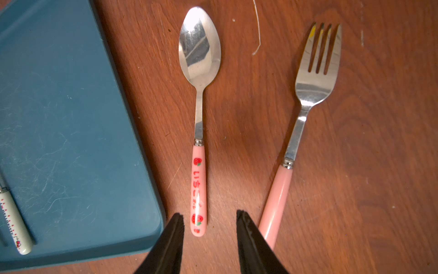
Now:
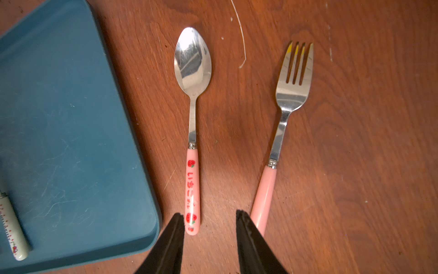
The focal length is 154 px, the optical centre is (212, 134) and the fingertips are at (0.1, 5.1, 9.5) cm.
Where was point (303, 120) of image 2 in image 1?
[325, 114]
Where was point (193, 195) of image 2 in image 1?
[199, 195]
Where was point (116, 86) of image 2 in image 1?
[115, 77]
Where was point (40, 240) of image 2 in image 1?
[43, 235]
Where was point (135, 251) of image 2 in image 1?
[140, 250]
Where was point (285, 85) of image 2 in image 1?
[307, 75]
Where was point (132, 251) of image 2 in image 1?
[137, 250]
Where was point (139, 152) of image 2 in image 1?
[141, 148]
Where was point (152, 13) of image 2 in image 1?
out of view
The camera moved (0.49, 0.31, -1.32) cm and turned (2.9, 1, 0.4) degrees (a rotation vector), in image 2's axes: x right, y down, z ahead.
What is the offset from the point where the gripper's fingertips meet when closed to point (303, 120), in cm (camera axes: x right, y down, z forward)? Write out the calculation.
In image 1: (325, 114)
Lens distortion: small
With the camera's turn undone = (325, 114) rotated by (-2.9, -1, -0.4) degrees = (320, 121)
Disparity in x = 320 - 303 = 17 px
Pixels from centre = 320 - 212 = 108 px
Depth = (focal length * move right - pixels from centre * move ahead) / disparity = (154 * 0.49 - 108 * (-1.32)) / 17 = (75.46 - (-142.56)) / 17 = 218.02 / 17 = 12.8 cm
Right of the camera ≈ 7.7 cm
Down from the camera ≈ -1.1 cm
Offset = (right, down, depth) - fingertips = (7.7, -1.1, 12.8) - (0.1, 5.1, 9.5) = (7.6, -6.2, 3.3) cm
Between the fingers? no
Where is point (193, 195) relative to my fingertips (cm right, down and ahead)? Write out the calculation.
In image 1: (199, 195)
Lens distortion: small
With the camera's turn undone = (199, 195) rotated by (-2.9, -1, -0.4) degrees = (196, 204)
Disparity in y = 204 - 195 = 9 px, too small to triangulate
Depth by eye ≈ 14.3 cm
Right of the camera ≈ -1.7 cm
Down from the camera ≈ 5.3 cm
Offset = (right, down, depth) - fingertips = (-1.7, 5.3, 14.3) - (0.1, 5.1, 9.5) = (-1.8, 0.2, 4.8) cm
Between the fingers? no
